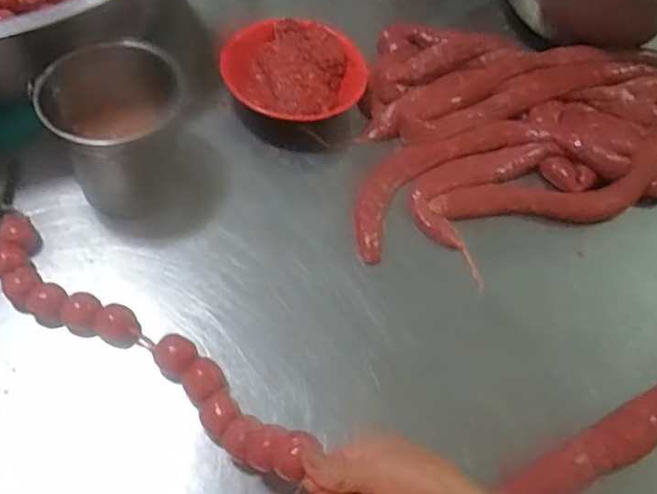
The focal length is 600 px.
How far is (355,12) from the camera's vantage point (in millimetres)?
857

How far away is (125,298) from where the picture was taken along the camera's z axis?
1.874 ft

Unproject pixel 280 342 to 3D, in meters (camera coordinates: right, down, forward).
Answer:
(-0.047, 0.092, 0.576)

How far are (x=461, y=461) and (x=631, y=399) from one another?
18.0cm

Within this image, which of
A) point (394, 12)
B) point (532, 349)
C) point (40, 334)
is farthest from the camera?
point (394, 12)

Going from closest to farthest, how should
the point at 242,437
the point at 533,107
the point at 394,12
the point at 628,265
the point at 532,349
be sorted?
1. the point at 242,437
2. the point at 532,349
3. the point at 628,265
4. the point at 533,107
5. the point at 394,12

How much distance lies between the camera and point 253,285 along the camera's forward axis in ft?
1.990

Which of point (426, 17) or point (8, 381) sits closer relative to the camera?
point (8, 381)

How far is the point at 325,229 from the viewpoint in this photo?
25.54 inches

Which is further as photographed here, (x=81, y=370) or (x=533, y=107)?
(x=533, y=107)

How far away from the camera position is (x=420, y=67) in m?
0.763

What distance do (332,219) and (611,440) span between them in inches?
13.05

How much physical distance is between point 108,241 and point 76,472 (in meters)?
0.226

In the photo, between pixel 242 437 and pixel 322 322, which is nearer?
pixel 242 437

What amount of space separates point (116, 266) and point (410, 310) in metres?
0.300

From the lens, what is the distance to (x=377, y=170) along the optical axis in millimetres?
698

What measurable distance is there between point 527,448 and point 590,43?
21.07 inches

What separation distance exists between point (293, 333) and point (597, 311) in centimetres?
32.0

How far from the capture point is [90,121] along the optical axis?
23.50 inches

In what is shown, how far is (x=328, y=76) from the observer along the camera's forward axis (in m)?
0.725

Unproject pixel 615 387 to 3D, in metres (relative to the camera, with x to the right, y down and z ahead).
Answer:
(0.273, 0.134, 0.602)

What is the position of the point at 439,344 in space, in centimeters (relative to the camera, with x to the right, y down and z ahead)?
(10.6, 9.4, 59.4)

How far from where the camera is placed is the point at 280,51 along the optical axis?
723 mm
